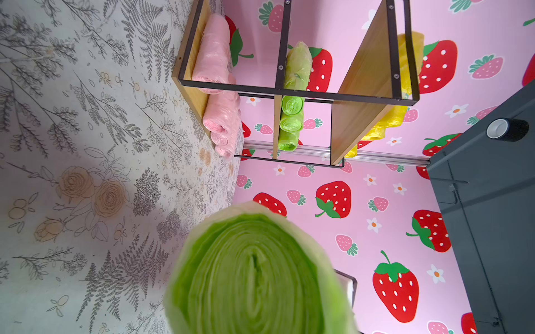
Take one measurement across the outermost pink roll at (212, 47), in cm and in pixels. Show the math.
Physical size: about 5.4 cm
Edges: (199, 46), (229, 49)
Size in pixels = sqrt((229 - 199)^2 + (49 - 46)^2) = 30 px
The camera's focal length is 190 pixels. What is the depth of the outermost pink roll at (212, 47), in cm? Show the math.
Depth = focal length * physical size / size in pixels = 190 * 5.4 / 30 = 34.2 cm
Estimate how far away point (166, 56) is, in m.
0.270
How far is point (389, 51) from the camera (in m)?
0.287
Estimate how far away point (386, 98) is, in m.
0.271
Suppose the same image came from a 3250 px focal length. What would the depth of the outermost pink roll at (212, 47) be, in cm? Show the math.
Depth = focal length * physical size / size in pixels = 3250 * 5.4 / 30 = 585.0 cm
